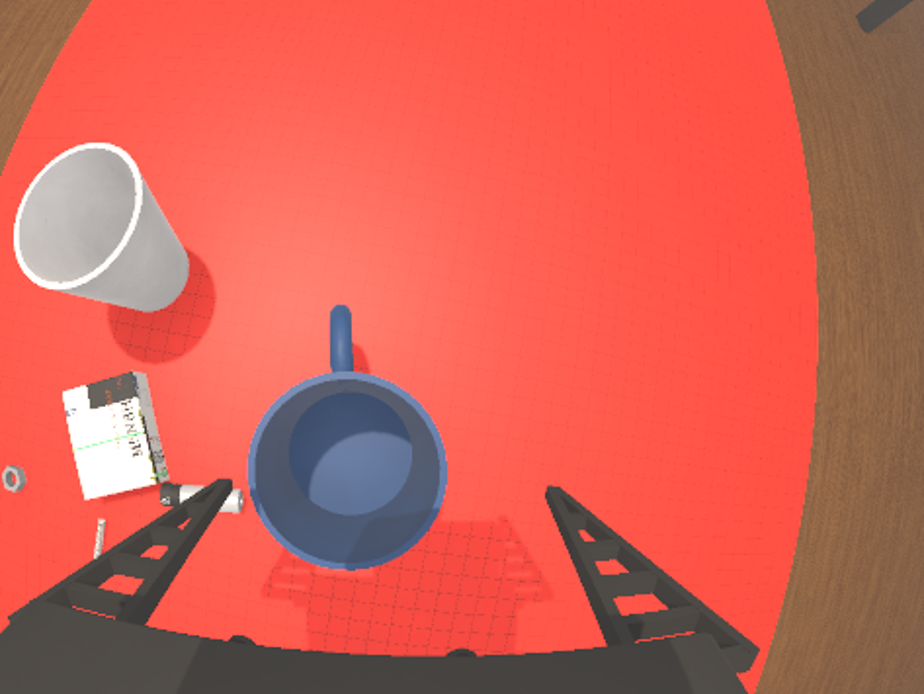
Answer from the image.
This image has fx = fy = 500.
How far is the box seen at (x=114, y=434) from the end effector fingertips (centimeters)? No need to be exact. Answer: approx. 19 centimeters
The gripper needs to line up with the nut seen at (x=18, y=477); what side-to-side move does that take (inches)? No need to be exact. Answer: left 10 inches
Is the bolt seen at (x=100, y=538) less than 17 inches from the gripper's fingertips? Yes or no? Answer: yes
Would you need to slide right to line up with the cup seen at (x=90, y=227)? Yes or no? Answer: no
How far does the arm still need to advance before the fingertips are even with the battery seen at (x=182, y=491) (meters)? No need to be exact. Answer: approx. 0.10 meters
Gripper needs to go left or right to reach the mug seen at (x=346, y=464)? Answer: left
